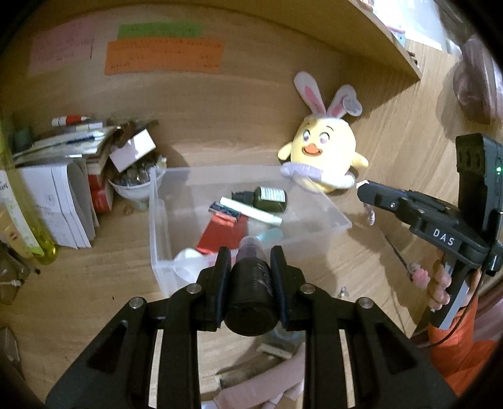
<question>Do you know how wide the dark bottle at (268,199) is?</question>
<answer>About 0.038 m.</answer>
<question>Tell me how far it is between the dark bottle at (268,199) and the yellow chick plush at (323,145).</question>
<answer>Around 0.170 m.</answer>
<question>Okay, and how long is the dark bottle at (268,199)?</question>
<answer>That's around 0.095 m.</answer>
